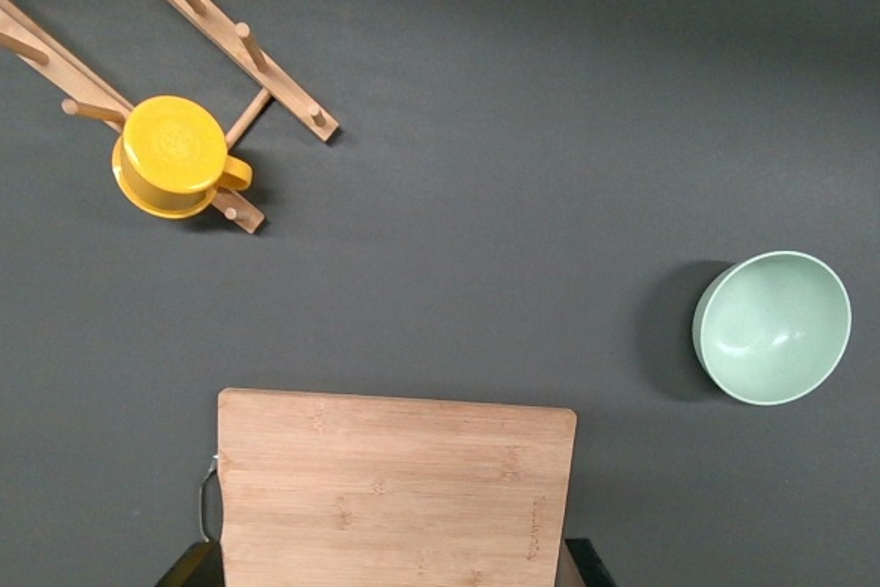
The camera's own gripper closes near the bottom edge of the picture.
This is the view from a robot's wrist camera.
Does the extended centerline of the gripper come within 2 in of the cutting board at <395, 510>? no
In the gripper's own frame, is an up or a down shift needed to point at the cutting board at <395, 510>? down
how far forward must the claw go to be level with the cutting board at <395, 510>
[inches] 14.9 in
